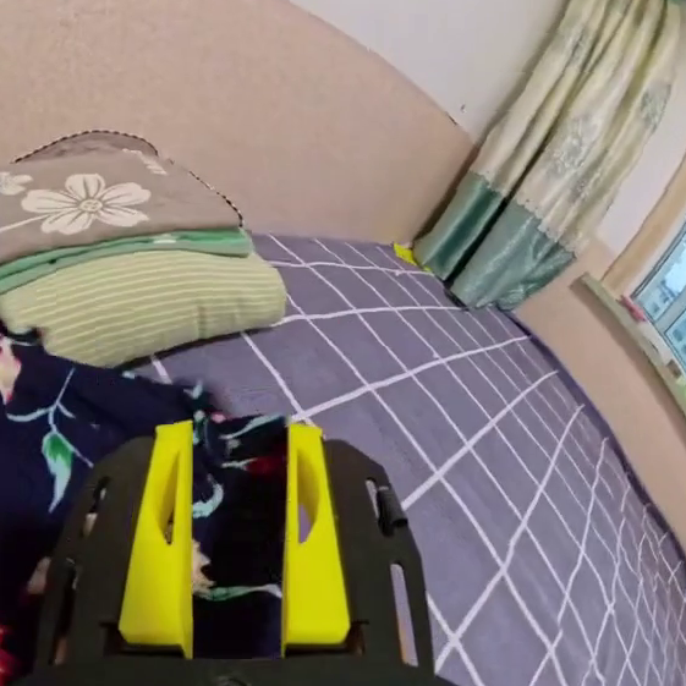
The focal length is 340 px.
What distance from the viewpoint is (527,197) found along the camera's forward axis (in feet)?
4.835

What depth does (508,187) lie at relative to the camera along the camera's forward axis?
149.9 cm

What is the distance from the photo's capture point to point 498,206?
1.544m

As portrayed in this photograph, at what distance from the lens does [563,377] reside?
1.712 m

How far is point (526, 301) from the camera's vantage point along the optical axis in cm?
185.2

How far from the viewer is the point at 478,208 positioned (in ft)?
5.229

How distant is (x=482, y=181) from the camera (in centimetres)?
154.4
